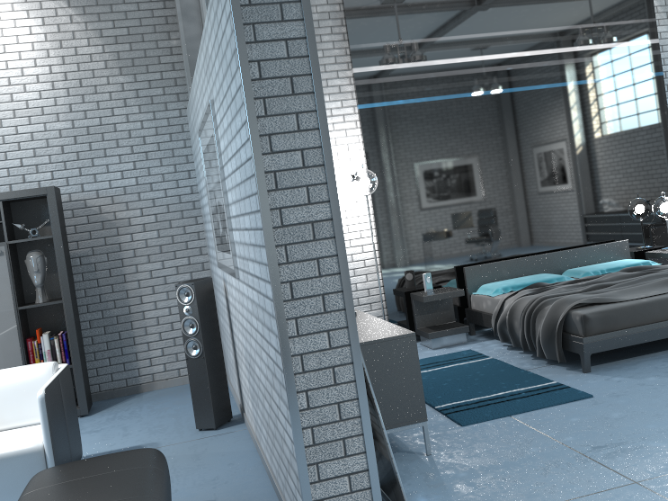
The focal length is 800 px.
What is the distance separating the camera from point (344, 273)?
3156mm

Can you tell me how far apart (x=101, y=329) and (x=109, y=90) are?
85.1 inches

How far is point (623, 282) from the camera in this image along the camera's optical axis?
20.8 ft

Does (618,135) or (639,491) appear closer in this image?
(639,491)

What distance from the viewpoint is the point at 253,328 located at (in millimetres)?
4129

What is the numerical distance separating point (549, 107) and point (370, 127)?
1920 millimetres

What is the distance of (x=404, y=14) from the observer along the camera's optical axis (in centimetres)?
770

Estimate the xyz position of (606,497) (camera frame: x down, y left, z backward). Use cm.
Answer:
(108, -119, -346)

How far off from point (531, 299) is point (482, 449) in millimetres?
2303

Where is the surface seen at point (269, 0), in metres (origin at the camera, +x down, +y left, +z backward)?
(-0.97, 0.25, -3.08)

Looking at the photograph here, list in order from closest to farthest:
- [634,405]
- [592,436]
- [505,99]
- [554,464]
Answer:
[554,464], [592,436], [634,405], [505,99]

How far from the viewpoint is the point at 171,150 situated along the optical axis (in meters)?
7.41

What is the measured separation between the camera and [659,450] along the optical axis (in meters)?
3.91

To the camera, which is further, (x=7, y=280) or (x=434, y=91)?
(x=434, y=91)

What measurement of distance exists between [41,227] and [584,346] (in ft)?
14.8

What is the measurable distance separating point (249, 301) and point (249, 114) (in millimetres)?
1342

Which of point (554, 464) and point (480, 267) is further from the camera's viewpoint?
point (480, 267)

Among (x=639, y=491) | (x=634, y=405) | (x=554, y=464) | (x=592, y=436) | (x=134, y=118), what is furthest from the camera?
(x=134, y=118)

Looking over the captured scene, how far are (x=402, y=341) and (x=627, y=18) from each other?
5583 millimetres

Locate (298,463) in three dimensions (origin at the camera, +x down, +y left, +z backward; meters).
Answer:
(0.82, 0.13, -3.14)

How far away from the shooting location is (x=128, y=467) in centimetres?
385

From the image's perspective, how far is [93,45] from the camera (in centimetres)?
725

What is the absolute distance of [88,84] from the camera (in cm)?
725
